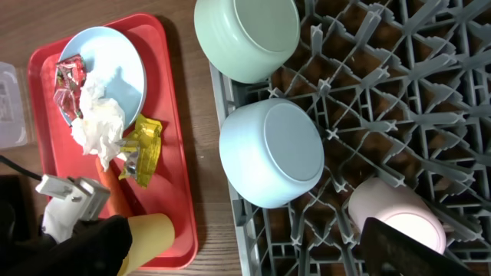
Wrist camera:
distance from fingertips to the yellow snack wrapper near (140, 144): 334mm.
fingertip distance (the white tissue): 362mm.
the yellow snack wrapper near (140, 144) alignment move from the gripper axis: Left: 162mm, down: 100mm.
